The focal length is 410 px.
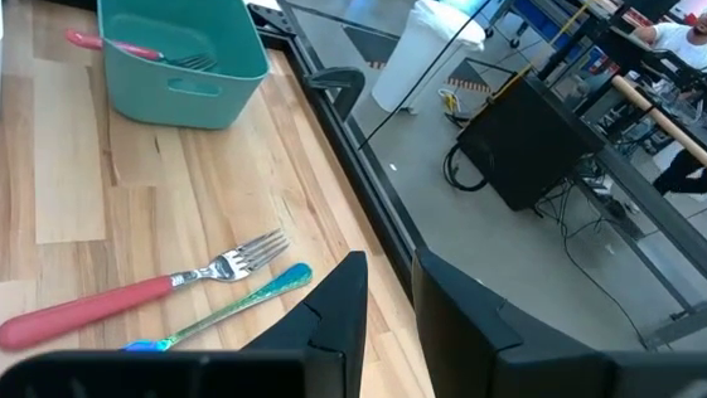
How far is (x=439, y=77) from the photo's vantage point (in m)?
2.35

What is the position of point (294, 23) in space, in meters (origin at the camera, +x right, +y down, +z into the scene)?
(-0.384, -1.143, 2.635)

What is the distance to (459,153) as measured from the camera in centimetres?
251.0

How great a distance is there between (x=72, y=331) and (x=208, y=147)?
20.7cm

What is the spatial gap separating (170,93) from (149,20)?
19.2 centimetres

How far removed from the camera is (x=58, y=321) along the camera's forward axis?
24.9 cm

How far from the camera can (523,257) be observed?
7.042ft

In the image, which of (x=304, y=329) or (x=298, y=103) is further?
(x=298, y=103)

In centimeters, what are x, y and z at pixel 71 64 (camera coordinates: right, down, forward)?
(-27.5, -13.1, 39.3)

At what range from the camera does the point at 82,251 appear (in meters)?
0.29

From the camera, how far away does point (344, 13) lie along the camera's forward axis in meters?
3.13

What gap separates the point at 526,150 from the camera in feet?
7.35

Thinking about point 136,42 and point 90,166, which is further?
point 136,42

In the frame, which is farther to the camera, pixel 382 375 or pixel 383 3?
pixel 383 3

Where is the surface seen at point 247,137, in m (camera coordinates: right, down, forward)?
(-0.116, -0.067, 0.449)

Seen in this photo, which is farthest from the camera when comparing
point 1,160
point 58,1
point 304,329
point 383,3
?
point 383,3

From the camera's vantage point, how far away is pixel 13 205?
28.6cm

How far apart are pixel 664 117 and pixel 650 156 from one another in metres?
1.14

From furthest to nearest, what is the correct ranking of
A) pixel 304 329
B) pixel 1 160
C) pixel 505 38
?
pixel 505 38
pixel 1 160
pixel 304 329

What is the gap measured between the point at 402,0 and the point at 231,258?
4.28 metres

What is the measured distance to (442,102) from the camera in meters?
2.93

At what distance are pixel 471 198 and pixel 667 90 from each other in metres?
1.39

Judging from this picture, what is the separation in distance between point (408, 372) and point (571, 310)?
2054mm
